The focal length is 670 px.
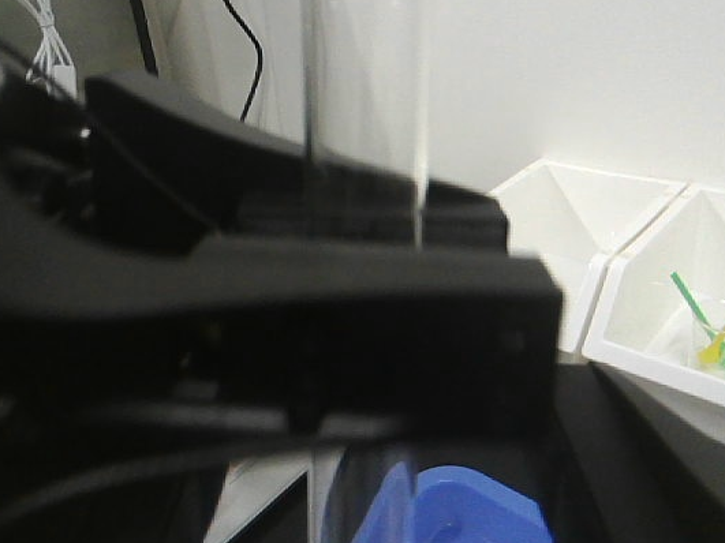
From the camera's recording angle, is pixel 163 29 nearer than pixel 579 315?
No

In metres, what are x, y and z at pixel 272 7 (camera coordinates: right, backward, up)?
(-0.125, -0.920, 0.367)

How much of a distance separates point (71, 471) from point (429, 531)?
1.399 ft

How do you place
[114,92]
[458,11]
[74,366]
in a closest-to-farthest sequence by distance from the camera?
[74,366]
[114,92]
[458,11]

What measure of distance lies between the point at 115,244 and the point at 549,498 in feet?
0.32

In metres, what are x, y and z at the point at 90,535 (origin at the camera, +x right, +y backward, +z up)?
(-0.031, -0.080, -0.030)

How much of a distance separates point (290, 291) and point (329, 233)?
25mm

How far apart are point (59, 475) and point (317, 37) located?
0.190ft

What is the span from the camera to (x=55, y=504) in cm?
7.9

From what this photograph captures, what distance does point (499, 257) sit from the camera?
0.242 feet

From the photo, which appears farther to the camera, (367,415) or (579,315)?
(579,315)

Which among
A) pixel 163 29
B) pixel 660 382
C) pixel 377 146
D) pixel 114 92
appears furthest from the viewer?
pixel 163 29

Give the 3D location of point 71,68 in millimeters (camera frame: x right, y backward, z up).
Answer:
(-372, -861, 261)

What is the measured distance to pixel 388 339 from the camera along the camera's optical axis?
0.07m

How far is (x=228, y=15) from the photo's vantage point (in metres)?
0.98

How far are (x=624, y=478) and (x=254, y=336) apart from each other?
0.162 feet

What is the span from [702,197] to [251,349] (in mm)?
672

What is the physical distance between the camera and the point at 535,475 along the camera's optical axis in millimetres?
101

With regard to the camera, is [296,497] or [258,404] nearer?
[258,404]

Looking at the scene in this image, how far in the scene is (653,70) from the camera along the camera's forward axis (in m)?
0.62

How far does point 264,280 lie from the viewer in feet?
0.22

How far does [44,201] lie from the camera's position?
14.4cm

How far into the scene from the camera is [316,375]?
0.223 ft
